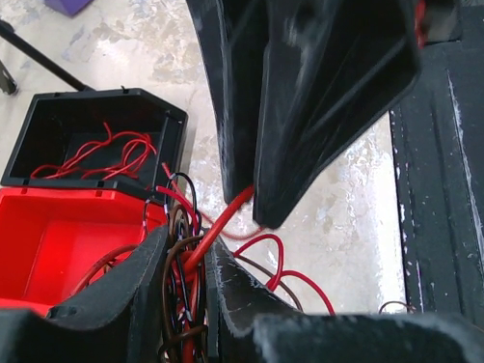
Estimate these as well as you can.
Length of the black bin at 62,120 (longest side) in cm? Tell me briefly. close to 18.4 cm
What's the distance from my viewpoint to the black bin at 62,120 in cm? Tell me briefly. Approximately 47.4 cm.
